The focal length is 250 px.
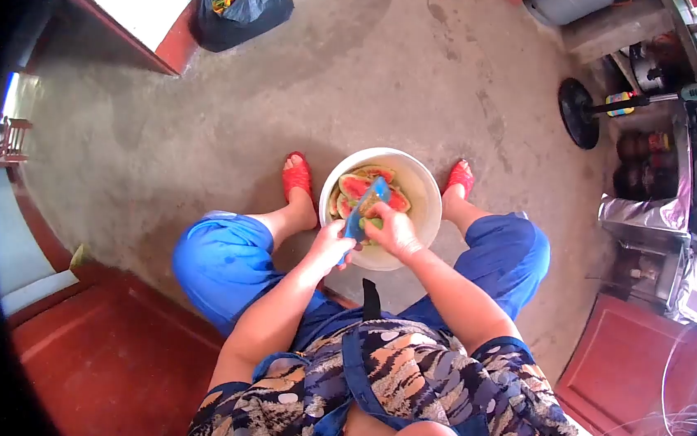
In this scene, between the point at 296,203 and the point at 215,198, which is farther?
the point at 215,198

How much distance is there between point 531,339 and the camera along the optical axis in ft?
3.415

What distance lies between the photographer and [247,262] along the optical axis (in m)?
0.403

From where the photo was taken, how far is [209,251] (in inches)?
14.15

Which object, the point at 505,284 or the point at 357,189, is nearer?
the point at 505,284

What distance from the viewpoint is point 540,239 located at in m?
0.361

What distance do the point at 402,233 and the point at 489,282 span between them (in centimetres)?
18.5

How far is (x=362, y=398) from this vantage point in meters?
0.210

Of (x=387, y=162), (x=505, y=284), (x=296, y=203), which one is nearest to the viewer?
(x=505, y=284)

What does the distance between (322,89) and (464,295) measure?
0.709 m

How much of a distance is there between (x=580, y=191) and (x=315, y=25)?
150.3cm

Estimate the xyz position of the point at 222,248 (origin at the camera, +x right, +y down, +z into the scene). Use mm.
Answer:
(-207, 51, 376)

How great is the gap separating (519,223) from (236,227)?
21.60 inches

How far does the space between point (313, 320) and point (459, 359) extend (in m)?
0.283

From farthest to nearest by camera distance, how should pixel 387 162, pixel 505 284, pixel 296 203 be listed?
pixel 387 162 > pixel 296 203 > pixel 505 284

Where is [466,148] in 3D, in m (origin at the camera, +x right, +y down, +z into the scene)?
(0.411, -0.245, 0.801)

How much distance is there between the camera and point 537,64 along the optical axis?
784 millimetres

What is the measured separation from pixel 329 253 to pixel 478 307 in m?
0.263

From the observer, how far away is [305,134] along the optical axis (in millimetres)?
748

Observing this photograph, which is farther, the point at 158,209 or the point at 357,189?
the point at 158,209

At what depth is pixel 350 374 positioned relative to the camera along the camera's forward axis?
239 millimetres

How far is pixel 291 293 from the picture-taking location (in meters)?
0.382

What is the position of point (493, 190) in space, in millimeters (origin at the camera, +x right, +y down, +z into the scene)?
(542, -101, 833)
